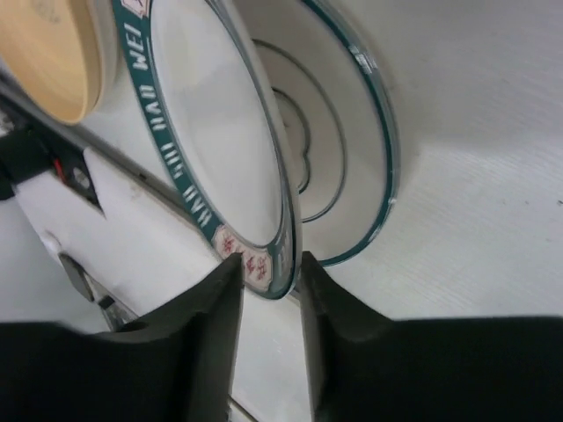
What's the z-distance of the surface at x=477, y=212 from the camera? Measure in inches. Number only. 6.5
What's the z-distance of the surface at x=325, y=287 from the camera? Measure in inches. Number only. 4.0
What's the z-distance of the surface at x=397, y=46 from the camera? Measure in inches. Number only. 5.7
